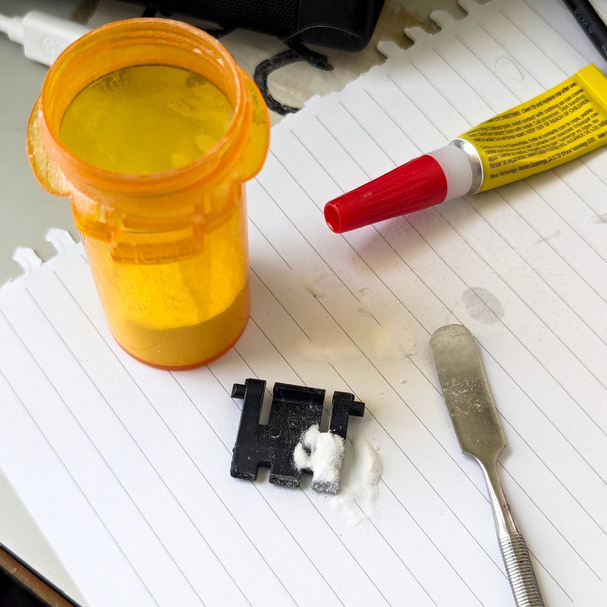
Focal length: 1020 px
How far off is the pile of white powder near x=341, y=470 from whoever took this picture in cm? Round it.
19 cm

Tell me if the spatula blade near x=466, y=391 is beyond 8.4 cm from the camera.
yes

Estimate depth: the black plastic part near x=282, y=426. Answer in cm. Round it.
19 cm

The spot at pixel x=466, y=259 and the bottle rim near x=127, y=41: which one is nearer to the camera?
the bottle rim near x=127, y=41

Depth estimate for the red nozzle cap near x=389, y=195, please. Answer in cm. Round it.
21 cm

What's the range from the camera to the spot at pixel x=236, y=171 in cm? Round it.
16 cm

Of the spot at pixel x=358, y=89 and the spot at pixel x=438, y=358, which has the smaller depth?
the spot at pixel x=438, y=358

